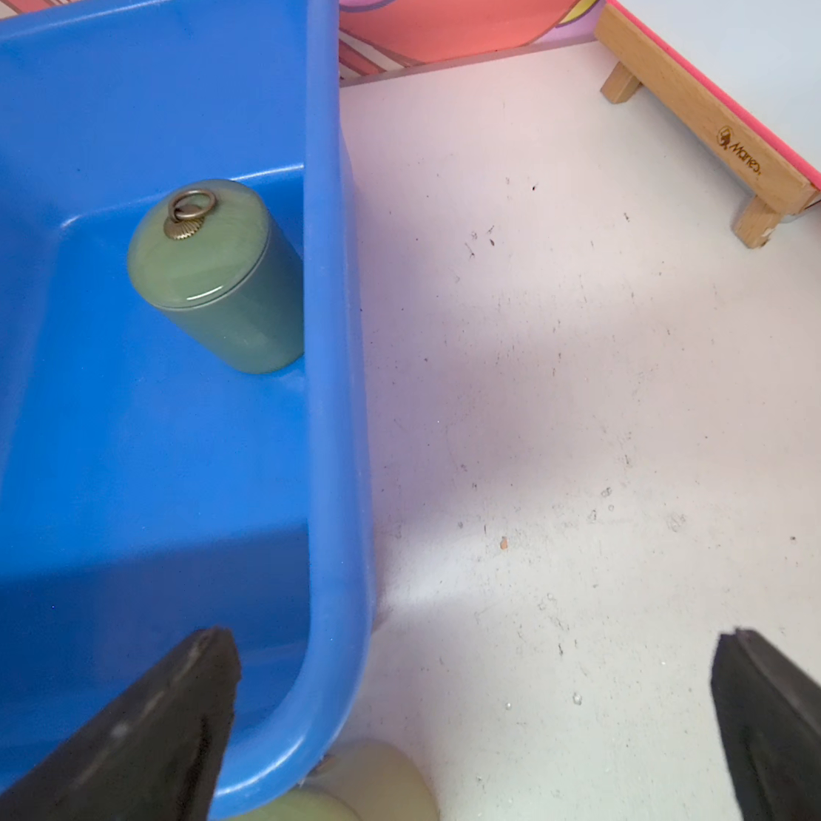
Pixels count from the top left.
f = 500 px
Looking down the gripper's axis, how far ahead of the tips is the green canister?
Around 197 millimetres to go.
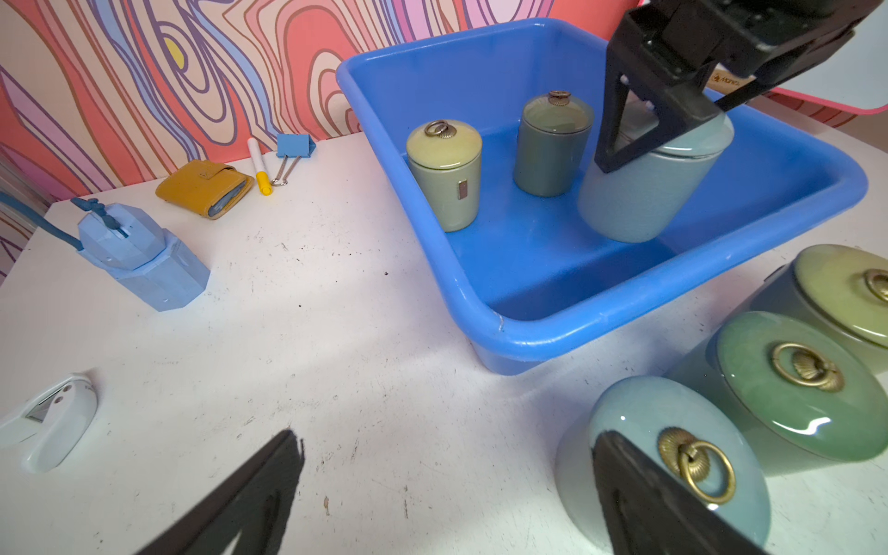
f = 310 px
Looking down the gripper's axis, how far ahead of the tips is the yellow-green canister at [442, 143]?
Around 263 millimetres to go.
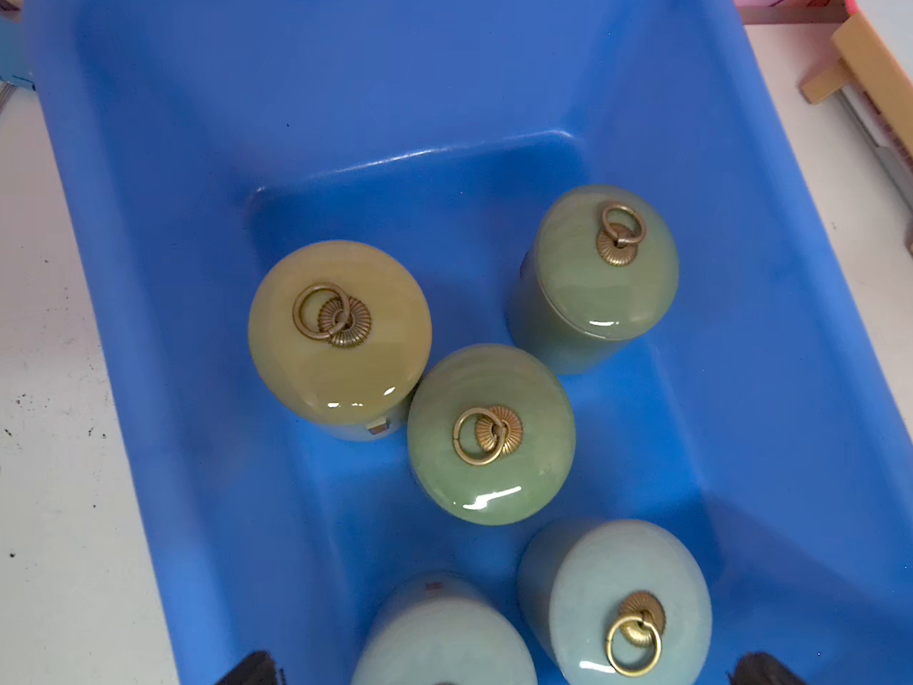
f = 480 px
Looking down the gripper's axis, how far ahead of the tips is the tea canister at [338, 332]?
Around 134 millimetres to go.
